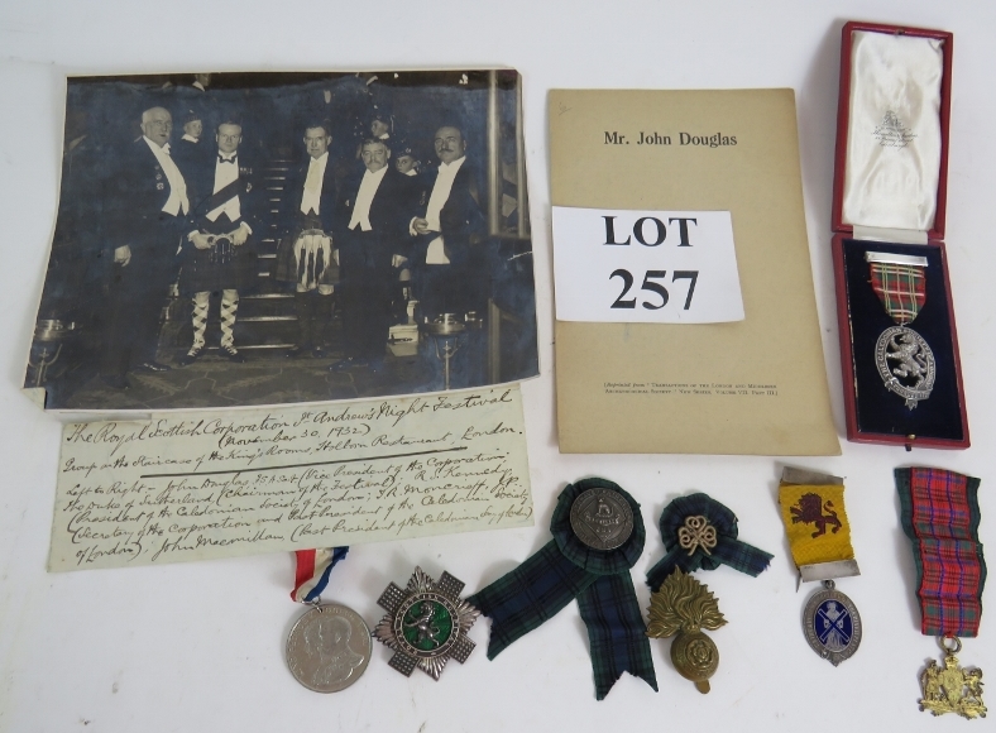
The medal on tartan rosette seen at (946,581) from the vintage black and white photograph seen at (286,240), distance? About 40.7 cm.
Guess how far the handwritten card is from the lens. About 53.3 cm.
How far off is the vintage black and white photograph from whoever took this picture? About 56.6 cm.
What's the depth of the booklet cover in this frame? About 56.9 cm.
